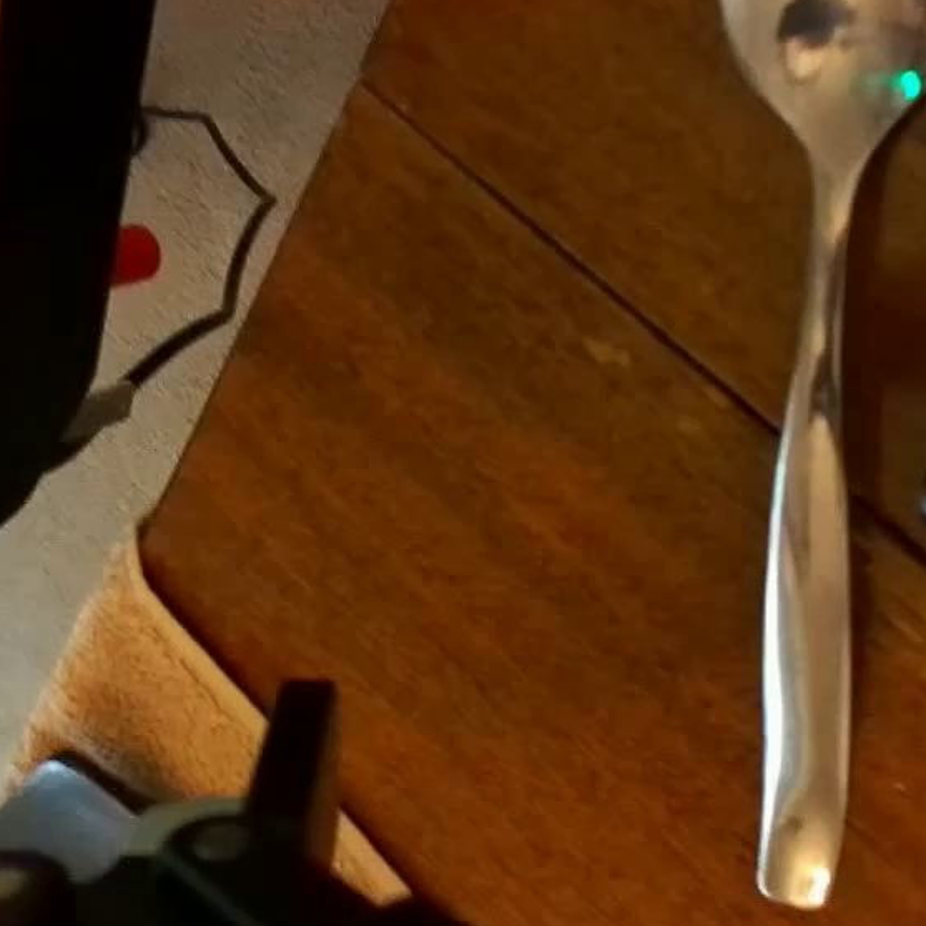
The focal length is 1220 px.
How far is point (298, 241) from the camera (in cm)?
25.8
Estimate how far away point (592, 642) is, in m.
0.256
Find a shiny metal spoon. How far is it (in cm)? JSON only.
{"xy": [847, 50], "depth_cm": 18.2}
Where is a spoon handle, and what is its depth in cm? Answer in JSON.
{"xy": [810, 499], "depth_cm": 21.6}
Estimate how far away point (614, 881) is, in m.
0.278
